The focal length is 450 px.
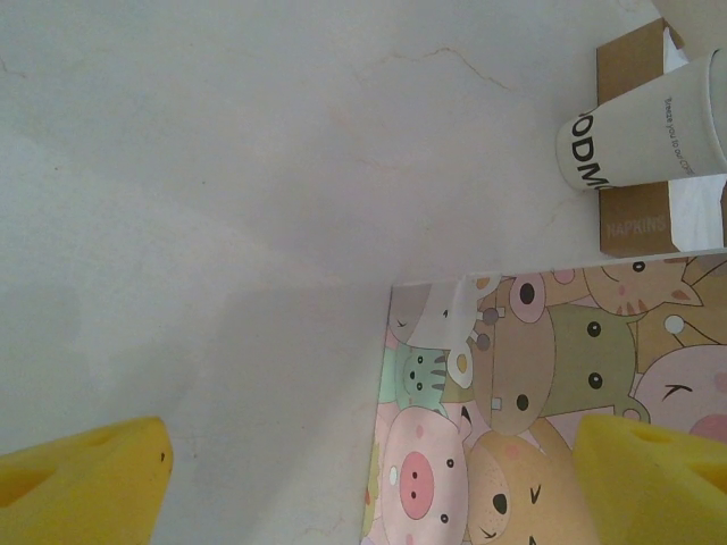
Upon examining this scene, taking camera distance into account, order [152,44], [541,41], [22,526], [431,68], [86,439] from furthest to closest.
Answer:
[541,41], [431,68], [152,44], [86,439], [22,526]

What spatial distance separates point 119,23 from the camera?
7.15 inches

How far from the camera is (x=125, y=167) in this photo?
0.179m

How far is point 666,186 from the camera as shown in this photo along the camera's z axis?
36.5 cm

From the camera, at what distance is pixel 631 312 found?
0.482 ft

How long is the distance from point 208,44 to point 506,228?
22.4 cm

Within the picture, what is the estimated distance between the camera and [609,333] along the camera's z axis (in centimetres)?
15.1

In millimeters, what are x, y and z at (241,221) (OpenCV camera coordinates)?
(-57, -23, 206)

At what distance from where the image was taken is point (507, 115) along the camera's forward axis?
335 millimetres

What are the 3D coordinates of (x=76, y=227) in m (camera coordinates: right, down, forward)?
(-0.109, -0.017, 0.167)

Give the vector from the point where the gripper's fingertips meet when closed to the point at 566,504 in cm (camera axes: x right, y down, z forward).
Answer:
(6.8, 4.5, 5.8)

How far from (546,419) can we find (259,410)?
0.123 meters

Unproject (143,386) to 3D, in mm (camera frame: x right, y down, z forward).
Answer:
(-88, 46, 177)

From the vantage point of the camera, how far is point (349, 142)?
0.246 m

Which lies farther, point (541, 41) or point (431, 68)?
point (541, 41)

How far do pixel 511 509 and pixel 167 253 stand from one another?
17.0cm

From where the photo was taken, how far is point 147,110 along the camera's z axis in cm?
18.6

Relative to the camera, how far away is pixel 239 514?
19.5 cm

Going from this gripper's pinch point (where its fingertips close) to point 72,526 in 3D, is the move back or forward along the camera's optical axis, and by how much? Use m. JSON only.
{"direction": "back", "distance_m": 0.028}

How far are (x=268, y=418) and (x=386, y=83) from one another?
199mm

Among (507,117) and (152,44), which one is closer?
(152,44)

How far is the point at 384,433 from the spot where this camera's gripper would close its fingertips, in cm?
14.8

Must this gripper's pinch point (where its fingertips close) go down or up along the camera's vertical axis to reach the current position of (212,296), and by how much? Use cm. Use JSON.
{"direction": "up", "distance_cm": 2.4}

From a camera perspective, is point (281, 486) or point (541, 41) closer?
point (281, 486)

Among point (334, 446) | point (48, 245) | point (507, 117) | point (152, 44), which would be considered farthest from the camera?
point (507, 117)

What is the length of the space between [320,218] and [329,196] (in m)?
0.013

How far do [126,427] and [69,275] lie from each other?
10.6 centimetres
